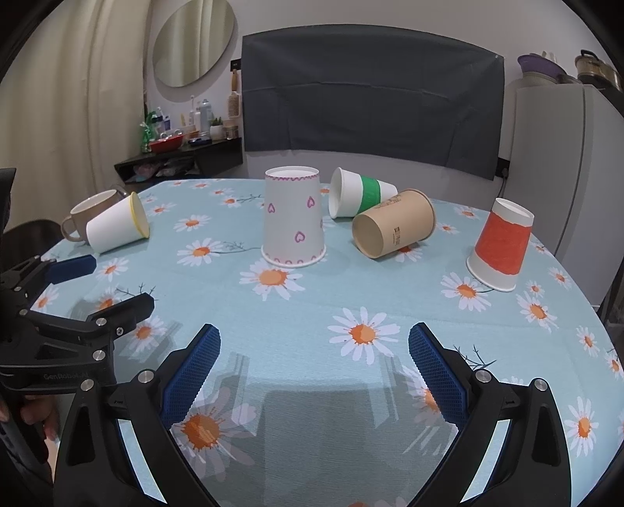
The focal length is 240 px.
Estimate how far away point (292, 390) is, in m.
0.134
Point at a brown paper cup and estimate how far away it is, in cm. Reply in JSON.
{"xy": [394, 228], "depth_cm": 23.7}
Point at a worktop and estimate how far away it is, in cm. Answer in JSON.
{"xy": [312, 312], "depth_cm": 19.3}
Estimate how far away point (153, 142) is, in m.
0.818
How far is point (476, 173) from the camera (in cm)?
81.2
